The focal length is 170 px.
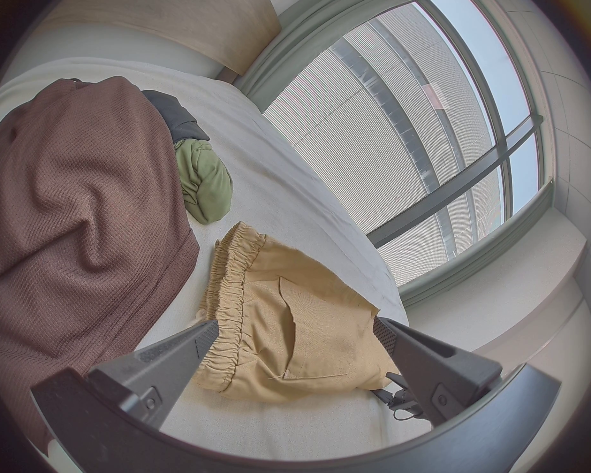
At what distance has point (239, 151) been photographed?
363 millimetres

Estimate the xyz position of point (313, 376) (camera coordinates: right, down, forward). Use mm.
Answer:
(20, 145, 139)

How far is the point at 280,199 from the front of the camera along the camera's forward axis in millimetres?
396

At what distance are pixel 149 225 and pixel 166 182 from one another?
0.202ft

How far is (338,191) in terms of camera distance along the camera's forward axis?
126.1cm

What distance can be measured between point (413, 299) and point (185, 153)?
220.3 cm

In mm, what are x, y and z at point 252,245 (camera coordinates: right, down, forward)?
(-43, 9, 160)

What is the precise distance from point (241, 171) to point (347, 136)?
0.999 meters

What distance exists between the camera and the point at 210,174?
0.640 ft

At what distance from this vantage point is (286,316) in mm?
161

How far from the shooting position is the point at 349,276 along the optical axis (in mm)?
486

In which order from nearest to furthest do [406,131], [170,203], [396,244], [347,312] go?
[170,203] < [347,312] < [406,131] < [396,244]

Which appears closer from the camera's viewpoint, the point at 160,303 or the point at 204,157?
the point at 160,303

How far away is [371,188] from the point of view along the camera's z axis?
122.6 cm

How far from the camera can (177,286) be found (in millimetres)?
134

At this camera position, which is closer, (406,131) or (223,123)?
(223,123)

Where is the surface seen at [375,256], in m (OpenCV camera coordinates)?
(0.547, 0.135, 1.073)

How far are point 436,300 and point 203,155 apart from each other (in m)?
2.363

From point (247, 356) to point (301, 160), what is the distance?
0.923 meters

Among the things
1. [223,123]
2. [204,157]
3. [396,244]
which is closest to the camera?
[204,157]

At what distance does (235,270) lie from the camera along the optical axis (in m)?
0.146

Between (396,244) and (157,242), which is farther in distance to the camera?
(396,244)

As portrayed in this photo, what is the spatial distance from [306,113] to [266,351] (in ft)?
4.055
